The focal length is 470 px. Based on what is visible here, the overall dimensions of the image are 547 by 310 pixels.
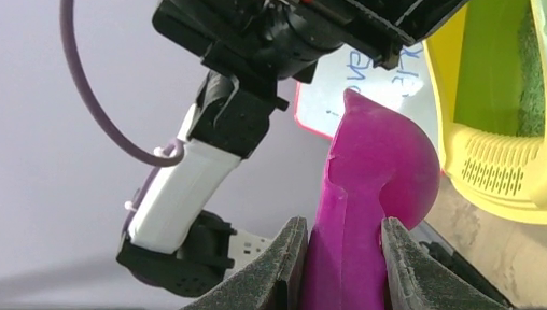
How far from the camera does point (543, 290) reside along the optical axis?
1.530 ft

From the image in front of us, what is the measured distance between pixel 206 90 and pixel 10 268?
28.31 inches

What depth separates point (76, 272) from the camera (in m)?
0.95

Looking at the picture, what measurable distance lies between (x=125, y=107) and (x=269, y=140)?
26.2 cm

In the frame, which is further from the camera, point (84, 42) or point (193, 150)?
point (84, 42)

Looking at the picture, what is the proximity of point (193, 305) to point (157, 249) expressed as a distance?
0.48 meters

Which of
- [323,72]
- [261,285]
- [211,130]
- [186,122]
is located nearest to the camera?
[261,285]

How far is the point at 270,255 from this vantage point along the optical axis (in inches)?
4.27

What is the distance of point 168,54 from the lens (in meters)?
0.88

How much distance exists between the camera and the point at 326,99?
815mm

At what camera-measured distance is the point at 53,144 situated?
2.942 ft

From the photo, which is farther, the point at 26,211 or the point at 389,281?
the point at 26,211

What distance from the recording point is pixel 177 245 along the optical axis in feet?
1.78

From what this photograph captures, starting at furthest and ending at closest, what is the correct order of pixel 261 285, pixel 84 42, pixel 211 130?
pixel 84 42 → pixel 211 130 → pixel 261 285

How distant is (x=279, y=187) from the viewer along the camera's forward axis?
0.93 metres

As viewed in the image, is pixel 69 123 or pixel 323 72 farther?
pixel 69 123

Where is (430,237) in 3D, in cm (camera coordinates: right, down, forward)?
(27.5, 14.5, 78.8)

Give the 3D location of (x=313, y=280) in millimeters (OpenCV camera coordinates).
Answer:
(10, 31, 113)

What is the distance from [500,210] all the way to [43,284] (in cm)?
86.0

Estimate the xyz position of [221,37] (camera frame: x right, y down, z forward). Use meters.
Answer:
(-0.036, -0.086, 0.356)

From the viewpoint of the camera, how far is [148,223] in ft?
1.68

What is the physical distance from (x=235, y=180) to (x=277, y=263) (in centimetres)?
82.4

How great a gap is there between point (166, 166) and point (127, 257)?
15.4 cm
